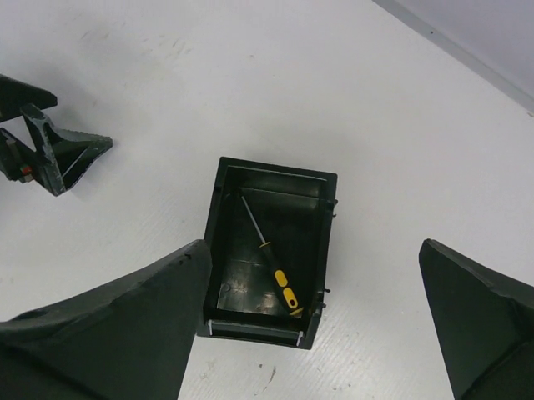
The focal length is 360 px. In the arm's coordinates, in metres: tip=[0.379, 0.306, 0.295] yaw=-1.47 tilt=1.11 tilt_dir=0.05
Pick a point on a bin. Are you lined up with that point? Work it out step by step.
Bin: pixel (215, 217)
Where the gripper would land if it went straight down: (295, 271)
Error right in the image ~ -0.080 m
Error up in the image ~ 0.050 m
Image right, in the arm's axes = (cos(yaw), sin(yaw)) = (cos(-1.47), sin(-1.47)) = (0.101, -0.995)
Image up, in the arm's axes = (-sin(yaw), cos(yaw)) = (0.995, 0.101)
Move = error right * image right + error up * image up = -0.080 * (0.101, -0.995) + 0.050 * (0.995, 0.101) = (0.042, 0.085) m
Goal = tip + move = (0.379, 0.306) + (0.042, 0.085) = (0.421, 0.391) m
Length of the move = sqrt(0.042**2 + 0.085**2) = 0.095 m
Lined up (within 0.02 m)? 0.095 >= 0.02, so no
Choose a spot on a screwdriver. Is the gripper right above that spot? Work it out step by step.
Screwdriver: pixel (275, 275)
Where the gripper would land if it went straight down: (295, 271)
Error right in the image ~ -0.022 m
Error up in the image ~ -0.005 m
Image right, in the arm's axes = (cos(yaw), sin(yaw)) = (cos(-1.47), sin(-1.47)) = (0.101, -0.995)
Image up, in the arm's axes = (-sin(yaw), cos(yaw)) = (0.995, 0.101)
Move = error right * image right + error up * image up = -0.022 * (0.101, -0.995) + (-0.005) * (0.995, 0.101) = (-0.007, 0.021) m
Goal = tip + move = (0.379, 0.306) + (-0.007, 0.021) = (0.372, 0.327) m
Length of the move = sqrt((-0.007)**2 + 0.021**2) = 0.022 m
Lined up (within 0.02 m)? 0.022 >= 0.02, so no
